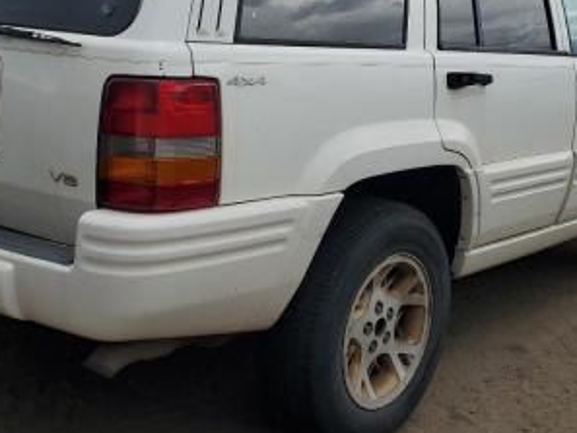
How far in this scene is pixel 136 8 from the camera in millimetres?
2525

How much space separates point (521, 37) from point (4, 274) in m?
2.08

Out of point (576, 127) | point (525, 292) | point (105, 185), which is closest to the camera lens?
point (105, 185)

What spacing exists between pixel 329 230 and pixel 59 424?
1.14m

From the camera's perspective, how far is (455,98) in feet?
10.9

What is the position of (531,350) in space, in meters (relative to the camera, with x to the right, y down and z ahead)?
(1.01, 0.55, 4.31)

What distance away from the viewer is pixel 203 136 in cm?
256

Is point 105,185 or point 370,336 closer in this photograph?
point 105,185

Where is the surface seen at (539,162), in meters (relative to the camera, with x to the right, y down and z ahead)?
(0.93, -0.20, 3.80)

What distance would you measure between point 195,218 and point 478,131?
50.3 inches

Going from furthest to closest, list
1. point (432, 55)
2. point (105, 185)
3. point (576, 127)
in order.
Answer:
point (576, 127) → point (432, 55) → point (105, 185)

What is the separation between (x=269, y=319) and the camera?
289cm

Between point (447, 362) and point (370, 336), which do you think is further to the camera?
point (447, 362)

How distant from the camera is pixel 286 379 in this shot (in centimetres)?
305

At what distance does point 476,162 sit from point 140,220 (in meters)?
1.38

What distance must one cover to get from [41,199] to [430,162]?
123 centimetres

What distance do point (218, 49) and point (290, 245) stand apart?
0.58 meters

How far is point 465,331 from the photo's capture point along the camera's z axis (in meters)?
4.49

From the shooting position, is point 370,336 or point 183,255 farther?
point 370,336

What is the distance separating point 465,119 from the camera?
11.1 ft

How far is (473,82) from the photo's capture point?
3363mm

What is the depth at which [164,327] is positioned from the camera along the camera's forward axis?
8.71ft

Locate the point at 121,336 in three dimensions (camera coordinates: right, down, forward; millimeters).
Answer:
(-415, 297, 2605)
